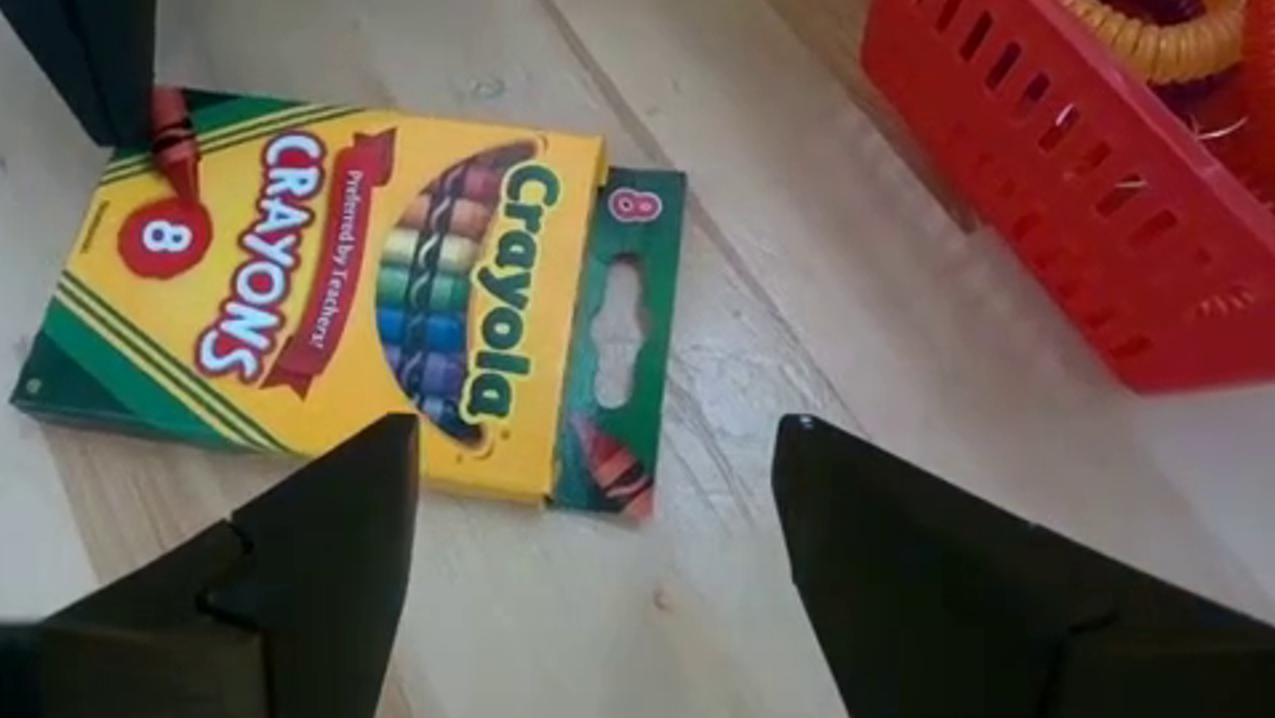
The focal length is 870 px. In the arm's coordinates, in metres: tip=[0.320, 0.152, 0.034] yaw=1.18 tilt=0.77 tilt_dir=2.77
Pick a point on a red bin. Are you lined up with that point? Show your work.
Red bin: at (1105, 110)
Going straight down, the gripper lands at: (580, 512)
Offset right in the picture ≈ 0.080 m
Offset up in the picture ≈ 0.053 m
Picture right, in the arm's axes = (cos(yaw), sin(yaw)) = (cos(1.18), sin(1.18)) = (0.381, 0.925)
Picture up, in the arm's axes = (-sin(yaw), cos(yaw)) = (-0.925, 0.381)
Move = offset right × picture right + offset up × picture up = 0.080 × (0.381, 0.925) + 0.053 × (-0.925, 0.381) = (-0.019, 0.094) m
Target = tip + move = (0.320, 0.152) + (-0.019, 0.094) = (0.301, 0.246) m
Length of the move = √((-0.019)² + 0.094²) = 0.096 m
Lined up (within 0.02 m)? 0.096 ≥ 0.02, so no
